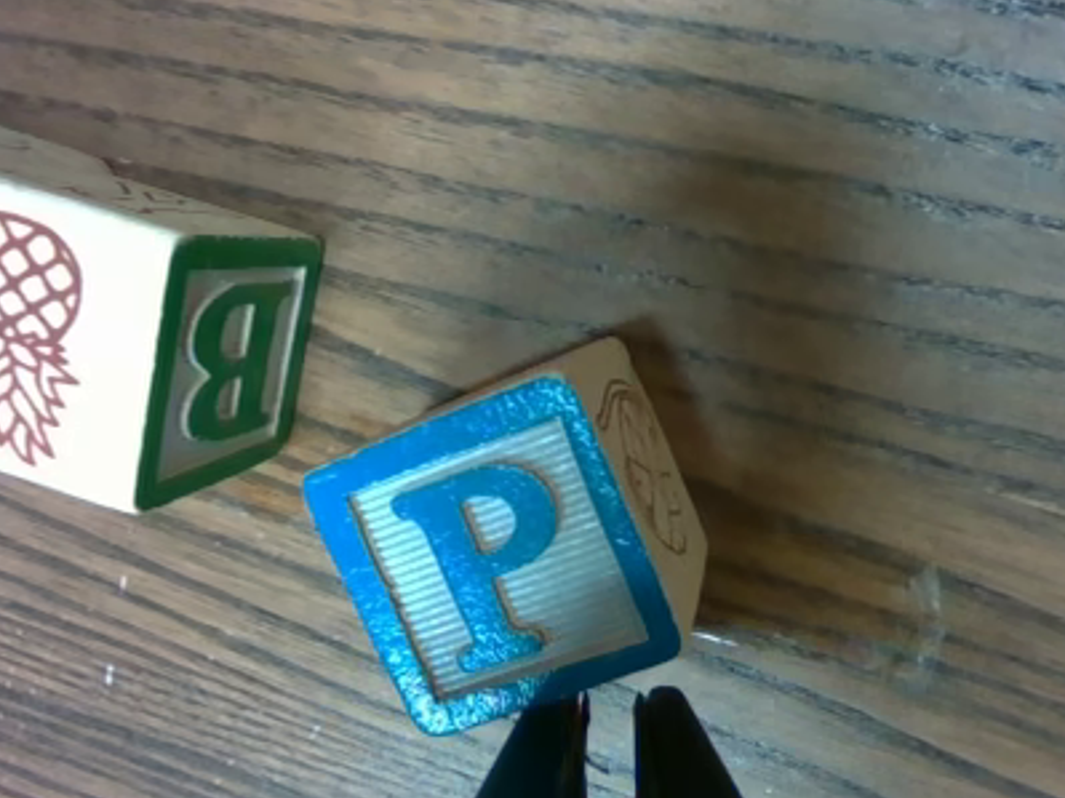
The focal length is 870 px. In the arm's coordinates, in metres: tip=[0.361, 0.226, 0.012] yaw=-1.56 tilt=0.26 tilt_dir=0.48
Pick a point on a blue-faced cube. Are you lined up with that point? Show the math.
Blue-faced cube: pixel (505, 521)
Spot straight below the gripper: (655, 648)
Offset right in the picture ~ -0.012 m
Offset up in the picture ~ 0.026 m
Picture right, in the arm's axes = (cos(yaw), sin(yaw)) = (cos(-1.56), sin(-1.56)) = (0.011, -1.000)
Picture up, in the arm's axes = (-sin(yaw), cos(yaw)) = (1.000, 0.011)
Move = offset right * picture right + offset up * picture up = -0.012 * (0.011, -1.000) + 0.026 * (1.000, 0.011) = (0.026, 0.012) m
Goal = tip + move = (0.361, 0.226) + (0.026, 0.012) = (0.387, 0.238) m
Distance to move = sqrt(0.026**2 + 0.012**2) = 0.029 m
Lined up (within 0.02 m)? 0.029 >= 0.02, so no
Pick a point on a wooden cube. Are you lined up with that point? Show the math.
Wooden cube: pixel (97, 305)
Spot straight below the gripper: (655, 648)
Offset right in the picture ~ -0.053 m
Offset up in the picture ~ 0.047 m
Picture right, in the arm's axes = (cos(yaw), sin(yaw)) = (cos(-1.56), sin(-1.56)) = (0.011, -1.000)
Picture up, in the arm's axes = (-sin(yaw), cos(yaw)) = (1.000, 0.011)
Move = offset right * picture right + offset up * picture up = -0.053 * (0.011, -1.000) + 0.047 * (1.000, 0.011) = (0.046, 0.054) m
Goal = tip + move = (0.361, 0.226) + (0.046, 0.054) = (0.407, 0.280) m
Distance to move = sqrt(0.046**2 + 0.054**2) = 0.071 m
Lined up (within 0.02 m)? 0.071 >= 0.02, so no
